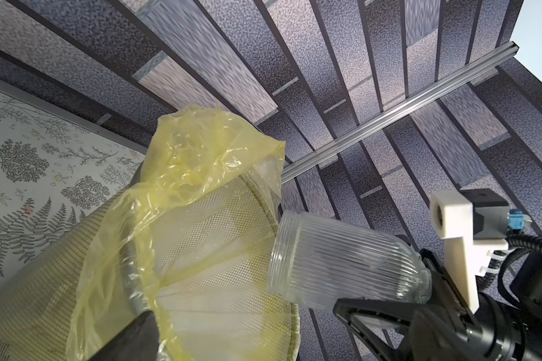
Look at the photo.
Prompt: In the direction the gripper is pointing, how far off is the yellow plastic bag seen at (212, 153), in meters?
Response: I'd say 0.108 meters.

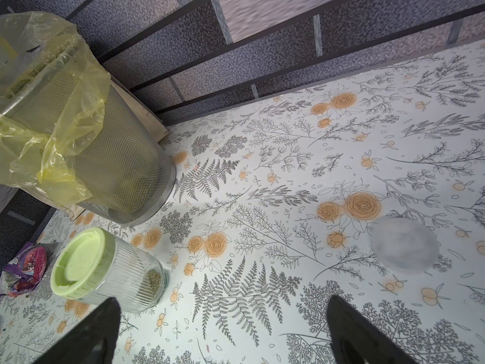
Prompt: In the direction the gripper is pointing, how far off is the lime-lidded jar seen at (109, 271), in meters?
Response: I'd say 0.117 meters.

